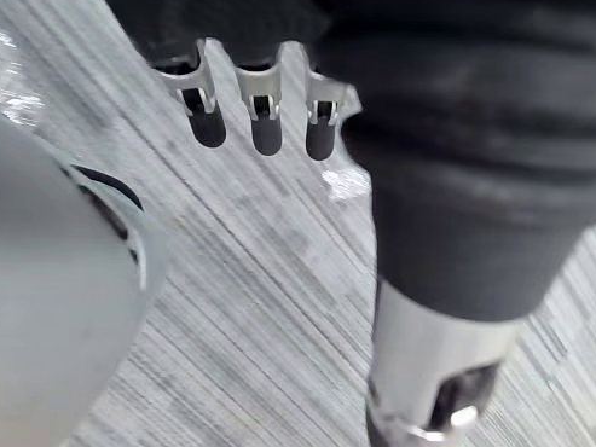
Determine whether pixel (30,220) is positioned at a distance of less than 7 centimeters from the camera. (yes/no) no
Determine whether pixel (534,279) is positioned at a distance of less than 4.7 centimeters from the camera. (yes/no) no
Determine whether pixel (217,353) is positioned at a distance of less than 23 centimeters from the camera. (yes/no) no
